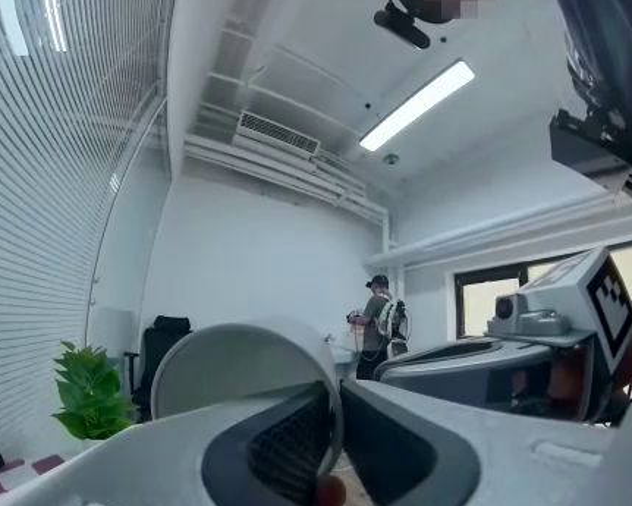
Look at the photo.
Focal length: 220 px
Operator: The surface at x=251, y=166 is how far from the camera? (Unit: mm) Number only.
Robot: 2446
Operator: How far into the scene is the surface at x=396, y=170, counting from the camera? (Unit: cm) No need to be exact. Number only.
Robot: 312
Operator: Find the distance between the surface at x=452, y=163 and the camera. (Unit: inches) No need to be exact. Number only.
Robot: 107
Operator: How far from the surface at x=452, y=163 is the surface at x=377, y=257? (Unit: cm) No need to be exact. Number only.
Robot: 174
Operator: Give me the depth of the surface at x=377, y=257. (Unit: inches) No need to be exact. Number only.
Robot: 124
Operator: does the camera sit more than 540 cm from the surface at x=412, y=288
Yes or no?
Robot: no
